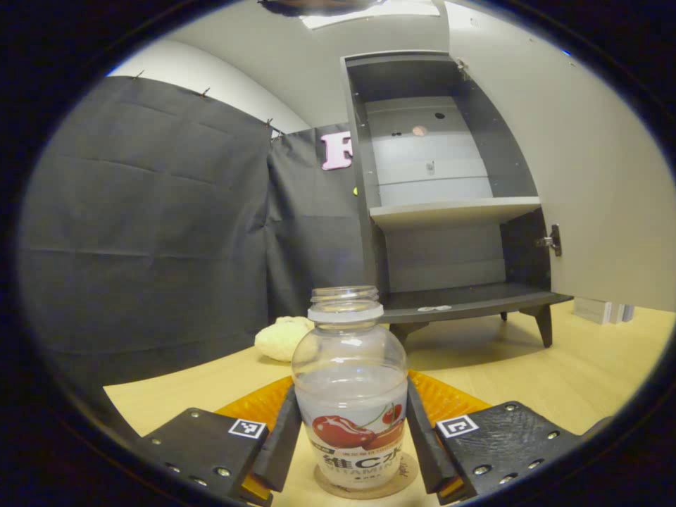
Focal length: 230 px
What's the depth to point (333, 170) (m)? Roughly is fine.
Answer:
1.17 m
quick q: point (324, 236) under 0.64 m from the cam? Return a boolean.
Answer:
false
